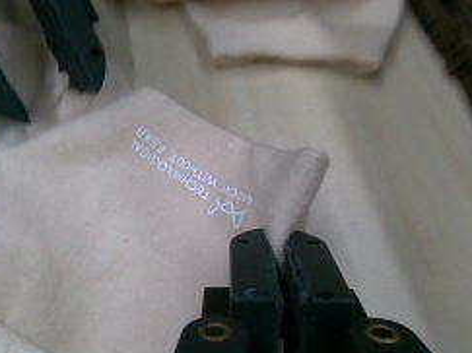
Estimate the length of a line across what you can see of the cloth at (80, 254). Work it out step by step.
Actual size ≈ 7.6 cm
Endpoints: (42, 346), (150, 90)
Size in pixels = sqrt((150 - 42)^2 + (346 - 90)^2) = 278 px
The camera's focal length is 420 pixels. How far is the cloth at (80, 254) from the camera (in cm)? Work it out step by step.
Depth = focal length * actual size / size in pixels = 420 * 7.6 / 278 = 11.5 cm
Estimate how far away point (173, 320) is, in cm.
10.1
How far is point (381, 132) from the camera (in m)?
0.15
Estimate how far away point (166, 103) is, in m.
0.12
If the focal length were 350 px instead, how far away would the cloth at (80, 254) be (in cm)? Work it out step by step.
Depth = focal length * actual size / size in pixels = 350 * 7.6 / 278 = 9.6 cm
